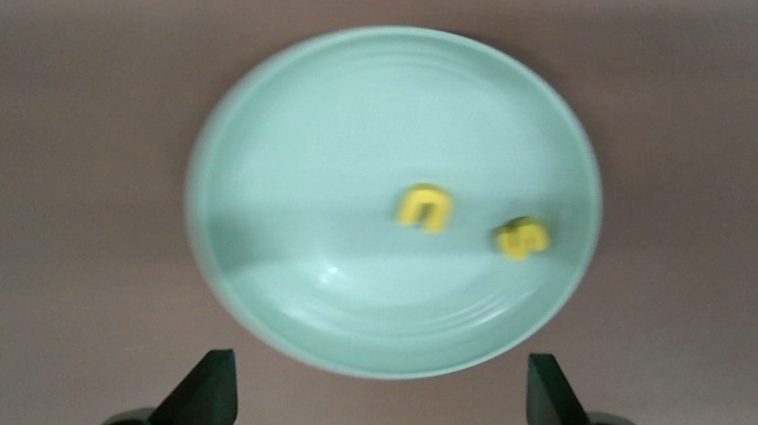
Before grasping, in my camera's picture, do I need to go up or down to point straight at the green plate at pixel x=310, y=154? Up
Relative to where the hand is now, is the green plate at pixel x=310, y=154 left or right? Left
From the camera, how far is the green plate at pixel x=310, y=154? [metres] 0.252 m
